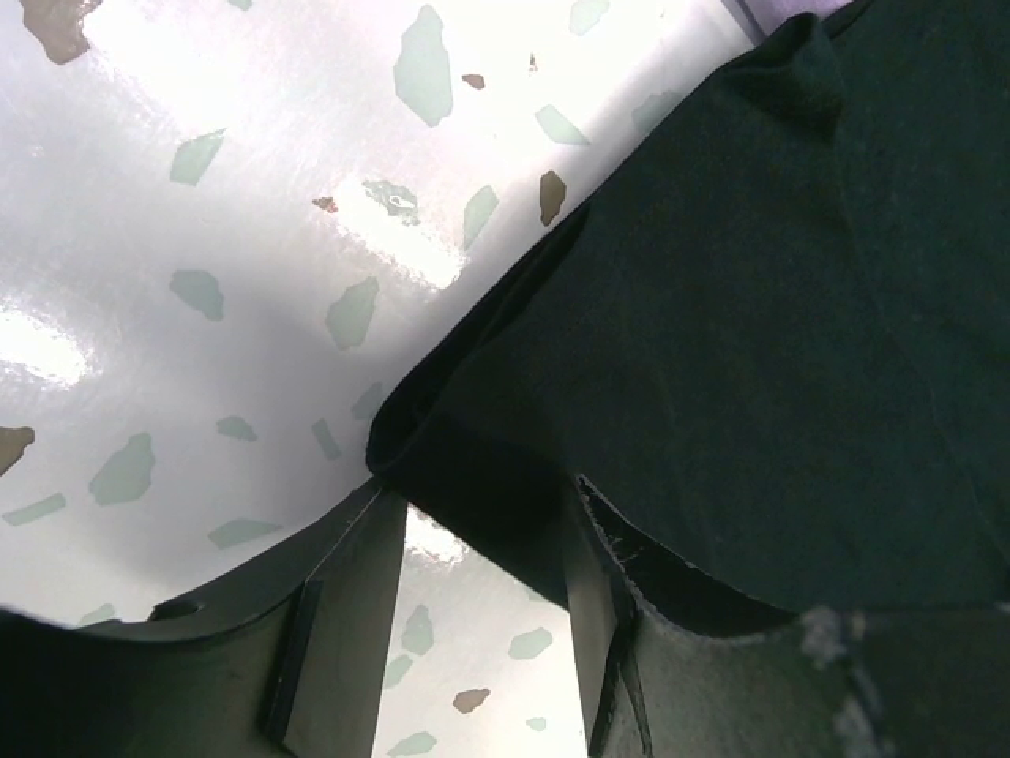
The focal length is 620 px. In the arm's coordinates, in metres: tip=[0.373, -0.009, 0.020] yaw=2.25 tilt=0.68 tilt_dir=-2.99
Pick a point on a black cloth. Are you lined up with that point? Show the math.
Black cloth: at (755, 340)
Spot straight below the gripper: (471, 474)
Gap right in the picture ≈ 0.088 m
Gap up in the picture ≈ 0.028 m
Picture right, in the arm's axes = (cos(yaw), sin(yaw)) = (cos(2.25), sin(2.25)) = (-0.628, 0.778)
Picture up, in the arm's axes = (-sin(yaw), cos(yaw)) = (-0.778, -0.628)
Move = gap right × picture right + gap up × picture up = 0.088 × (-0.628, 0.778) + 0.028 × (-0.778, -0.628) = (-0.077, 0.051) m
Goal = tip + move = (0.373, -0.009) + (-0.077, 0.051) = (0.296, 0.042) m
Distance to move = √((-0.077)² + 0.051²) = 0.092 m
Lined up (within 0.02 m)? 0.092 ≥ 0.02, so no
